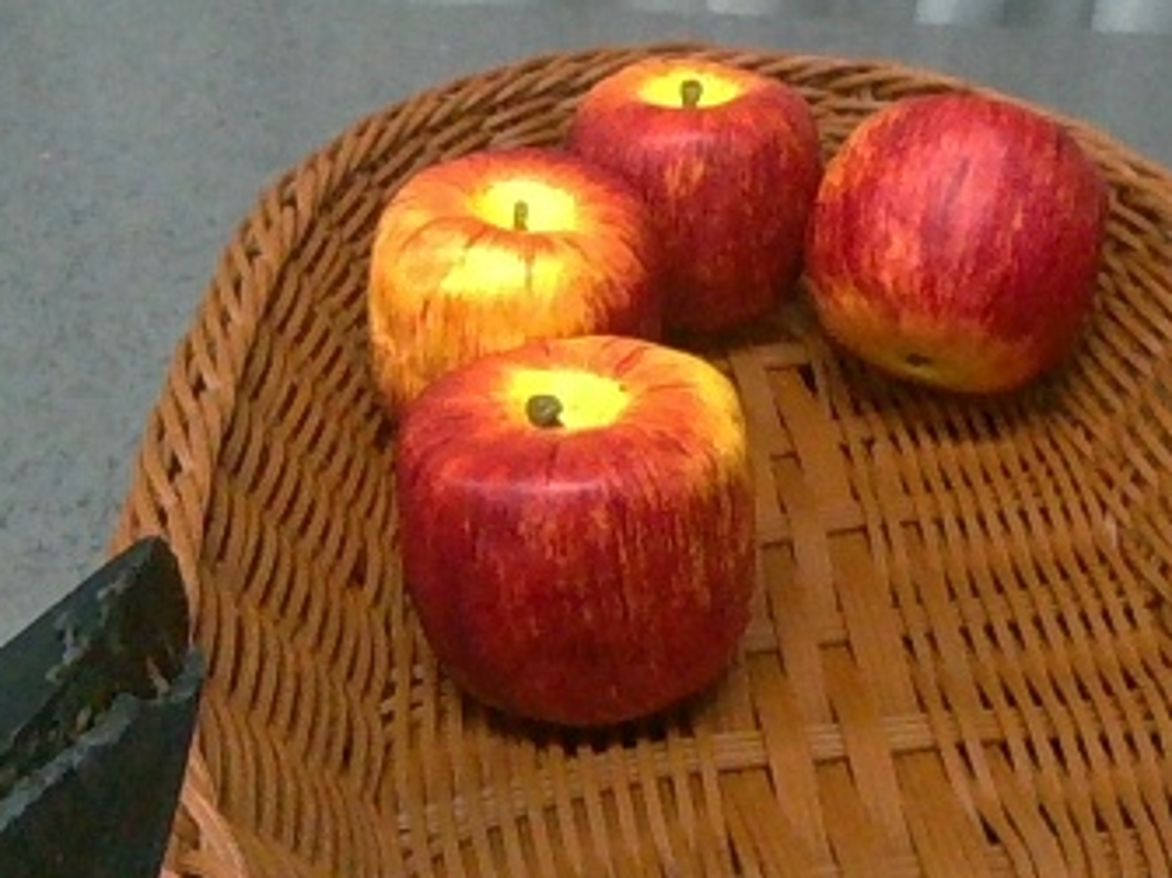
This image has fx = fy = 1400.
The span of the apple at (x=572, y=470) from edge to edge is 6 cm.
